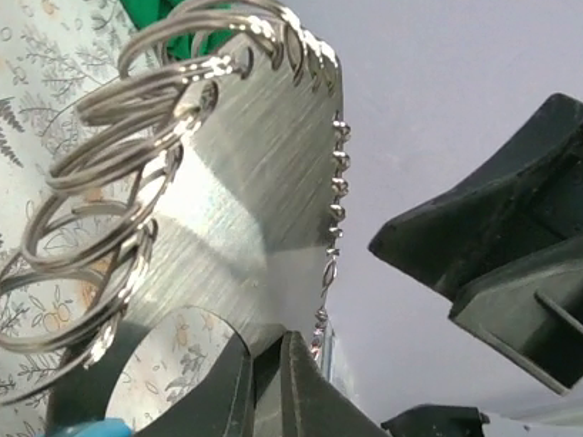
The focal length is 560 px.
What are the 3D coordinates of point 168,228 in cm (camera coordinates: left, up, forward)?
(2.1, -0.2, 9.4)

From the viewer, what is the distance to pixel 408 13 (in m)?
0.624

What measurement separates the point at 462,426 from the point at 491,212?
284 millimetres

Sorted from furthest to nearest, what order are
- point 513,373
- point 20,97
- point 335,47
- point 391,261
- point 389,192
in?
point 513,373 > point 389,192 > point 335,47 > point 20,97 > point 391,261

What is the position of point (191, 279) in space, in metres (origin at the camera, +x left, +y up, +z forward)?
(0.019, -0.012, 0.103)

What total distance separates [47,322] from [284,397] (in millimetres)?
163

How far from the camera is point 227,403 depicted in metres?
0.091

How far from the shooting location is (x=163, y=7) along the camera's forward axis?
1.429 ft

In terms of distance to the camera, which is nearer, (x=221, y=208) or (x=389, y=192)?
(x=221, y=208)

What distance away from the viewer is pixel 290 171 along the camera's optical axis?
12.3 centimetres

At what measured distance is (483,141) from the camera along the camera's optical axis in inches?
26.24

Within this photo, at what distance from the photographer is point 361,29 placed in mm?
633

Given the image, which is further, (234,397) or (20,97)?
(20,97)

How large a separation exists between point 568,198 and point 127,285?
20.4cm

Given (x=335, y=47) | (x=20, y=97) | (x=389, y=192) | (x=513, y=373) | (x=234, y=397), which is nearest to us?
(x=234, y=397)

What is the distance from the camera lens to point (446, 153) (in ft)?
2.215

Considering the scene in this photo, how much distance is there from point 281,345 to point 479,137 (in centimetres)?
58.7

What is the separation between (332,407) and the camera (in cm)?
9.0

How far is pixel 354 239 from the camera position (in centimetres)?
72.7

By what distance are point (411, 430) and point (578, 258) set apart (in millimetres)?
301

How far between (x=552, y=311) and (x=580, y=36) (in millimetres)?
527

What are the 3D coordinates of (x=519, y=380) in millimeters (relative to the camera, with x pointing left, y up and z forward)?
(-329, -235, 785)

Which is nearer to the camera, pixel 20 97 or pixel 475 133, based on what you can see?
pixel 20 97
